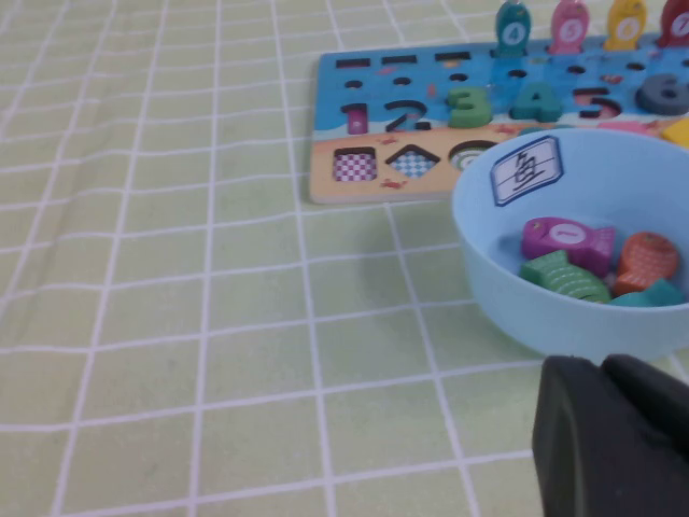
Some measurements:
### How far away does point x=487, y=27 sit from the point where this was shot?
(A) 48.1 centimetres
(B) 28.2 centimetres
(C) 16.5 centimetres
A

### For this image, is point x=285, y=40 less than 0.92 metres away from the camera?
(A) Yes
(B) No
A

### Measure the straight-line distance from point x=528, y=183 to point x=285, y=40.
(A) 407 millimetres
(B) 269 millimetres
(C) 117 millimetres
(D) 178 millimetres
B

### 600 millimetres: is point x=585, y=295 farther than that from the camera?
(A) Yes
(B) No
B

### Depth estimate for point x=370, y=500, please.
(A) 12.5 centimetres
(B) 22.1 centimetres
B

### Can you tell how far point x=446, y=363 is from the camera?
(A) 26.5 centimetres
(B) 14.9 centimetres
A

